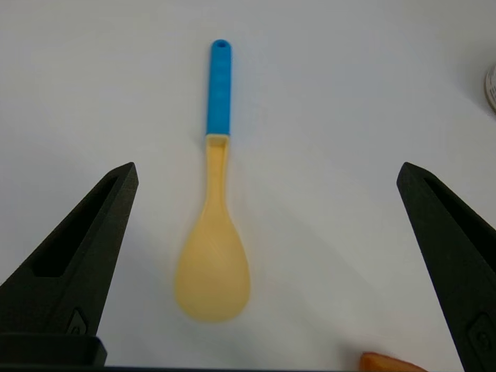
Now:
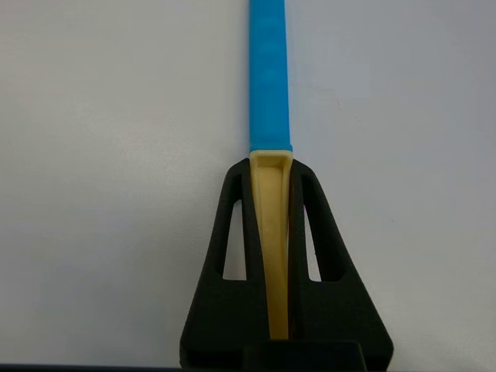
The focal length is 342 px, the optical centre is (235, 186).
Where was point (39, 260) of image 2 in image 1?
[56, 196]
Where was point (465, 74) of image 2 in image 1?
[361, 135]
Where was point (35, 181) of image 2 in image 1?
[65, 148]
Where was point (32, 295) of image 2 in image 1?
[46, 215]
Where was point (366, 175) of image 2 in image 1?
[278, 186]
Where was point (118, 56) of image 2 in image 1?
[135, 83]
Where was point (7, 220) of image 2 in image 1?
[42, 168]
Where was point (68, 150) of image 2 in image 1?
[89, 134]
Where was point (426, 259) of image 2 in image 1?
[306, 247]
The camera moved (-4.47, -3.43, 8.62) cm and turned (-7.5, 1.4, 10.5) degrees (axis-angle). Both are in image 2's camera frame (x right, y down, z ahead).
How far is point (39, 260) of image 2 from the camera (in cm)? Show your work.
Same point in image 1: (56, 196)
Lens distortion: small
Without the rotation = (56, 196) rotated by (7.5, -1.4, -10.5) degrees = (46, 185)
Disparity in y = 185 - 260 = -75 px
Pixels from centre = 185 - 186 = -1 px
Depth = (focal length * move down - pixels from centre * move ahead) / disparity = (342 * (-3.43) - (-1) * 8.62) / (-75) = (-1173.06 - (-8.62)) / (-75) = -1164.44 / (-75) = 15.5 cm
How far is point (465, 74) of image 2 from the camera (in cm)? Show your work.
Same point in image 1: (361, 135)
Lens distortion: small
Without the rotation = (361, 135) rotated by (7.5, -1.4, -10.5) degrees = (340, 67)
Disparity in x = 340 - 465 = -125 px
Pixels from centre = 340 - 235 = 105 px
Depth = (focal length * move right - pixels from centre * move ahead) / disparity = (342 * (-4.47) - 105 * 8.62) / (-125) = (-1528.74 - 905.1) / (-125) = -2433.84 / (-125) = 19.5 cm
